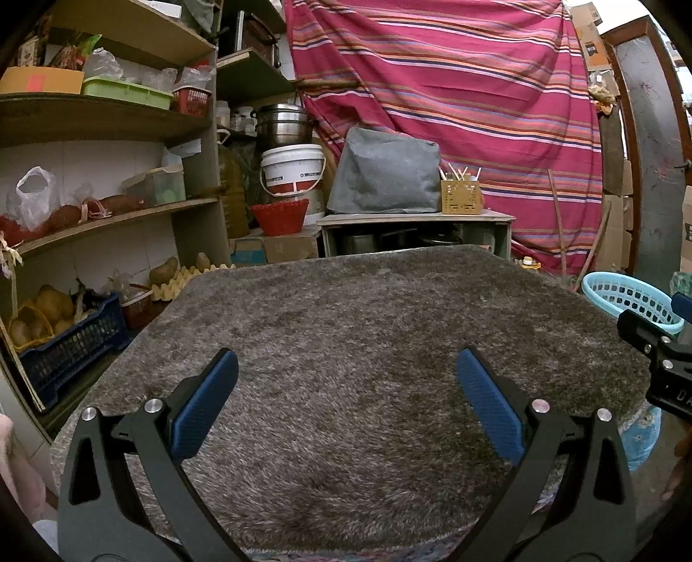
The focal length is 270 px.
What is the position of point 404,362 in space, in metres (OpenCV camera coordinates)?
(0.059, 0.087, 0.256)

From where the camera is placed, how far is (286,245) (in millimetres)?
904

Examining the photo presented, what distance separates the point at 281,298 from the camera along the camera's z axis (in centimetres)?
45.0

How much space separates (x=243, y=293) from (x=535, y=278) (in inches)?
21.48

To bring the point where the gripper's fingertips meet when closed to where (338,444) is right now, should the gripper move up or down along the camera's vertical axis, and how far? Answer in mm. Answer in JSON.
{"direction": "down", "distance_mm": 89}

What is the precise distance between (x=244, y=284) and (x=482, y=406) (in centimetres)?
50.4

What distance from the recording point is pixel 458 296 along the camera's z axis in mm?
387

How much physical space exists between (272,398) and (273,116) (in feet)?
3.896

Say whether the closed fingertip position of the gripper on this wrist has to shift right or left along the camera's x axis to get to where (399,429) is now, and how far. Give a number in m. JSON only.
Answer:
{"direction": "right", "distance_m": 0.041}

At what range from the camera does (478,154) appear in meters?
1.142

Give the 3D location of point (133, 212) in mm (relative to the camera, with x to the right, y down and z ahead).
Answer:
(-510, -150, 479)

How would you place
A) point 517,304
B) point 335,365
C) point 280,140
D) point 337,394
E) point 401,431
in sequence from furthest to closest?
point 280,140, point 517,304, point 335,365, point 337,394, point 401,431

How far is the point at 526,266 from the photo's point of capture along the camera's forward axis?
3.584 ft

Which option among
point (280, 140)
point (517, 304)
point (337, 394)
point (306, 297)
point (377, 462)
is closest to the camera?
point (377, 462)

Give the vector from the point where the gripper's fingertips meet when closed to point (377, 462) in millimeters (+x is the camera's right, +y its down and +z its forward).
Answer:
(22, 92, 18)

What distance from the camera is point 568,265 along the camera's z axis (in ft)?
4.071

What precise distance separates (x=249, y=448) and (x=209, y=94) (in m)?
1.029

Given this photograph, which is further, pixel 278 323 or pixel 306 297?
pixel 306 297

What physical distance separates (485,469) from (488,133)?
146.1 cm

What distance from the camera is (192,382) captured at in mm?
79

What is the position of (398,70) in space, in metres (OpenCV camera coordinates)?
(0.266, -1.043, 1.049)

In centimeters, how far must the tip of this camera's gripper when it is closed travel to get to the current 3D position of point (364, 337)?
18.7

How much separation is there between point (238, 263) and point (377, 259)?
0.594 m

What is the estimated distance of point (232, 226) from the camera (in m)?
1.002

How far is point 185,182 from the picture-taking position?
33.19 inches

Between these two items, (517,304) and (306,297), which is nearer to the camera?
(517,304)

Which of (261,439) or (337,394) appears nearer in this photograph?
(261,439)
